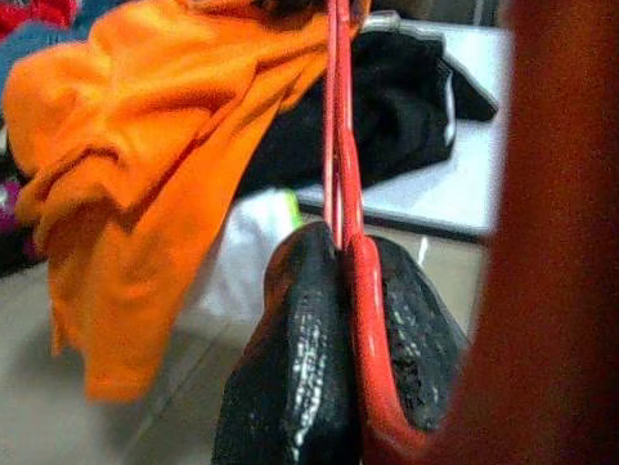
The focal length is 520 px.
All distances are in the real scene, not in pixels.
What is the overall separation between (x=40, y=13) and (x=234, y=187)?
0.510m

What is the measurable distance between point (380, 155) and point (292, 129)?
0.240 feet

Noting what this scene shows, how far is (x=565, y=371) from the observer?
51mm

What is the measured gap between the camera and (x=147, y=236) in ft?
1.174

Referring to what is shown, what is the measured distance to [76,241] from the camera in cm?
38.4

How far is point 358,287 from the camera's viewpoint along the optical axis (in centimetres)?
6.9

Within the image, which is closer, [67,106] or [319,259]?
[319,259]

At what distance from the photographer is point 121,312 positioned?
1.295ft

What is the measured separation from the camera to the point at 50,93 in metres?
0.375

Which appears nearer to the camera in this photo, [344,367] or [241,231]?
[344,367]

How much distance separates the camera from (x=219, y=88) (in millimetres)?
359

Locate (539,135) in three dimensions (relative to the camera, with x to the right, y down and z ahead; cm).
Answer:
(2.3, -1.0, 5.3)

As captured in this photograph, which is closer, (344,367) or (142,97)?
(344,367)

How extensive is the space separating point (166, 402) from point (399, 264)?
3.456 ft

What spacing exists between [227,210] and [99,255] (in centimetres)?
10.2

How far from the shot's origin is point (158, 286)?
37.4 centimetres

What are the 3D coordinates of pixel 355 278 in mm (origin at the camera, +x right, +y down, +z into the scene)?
(6, 6, 71)
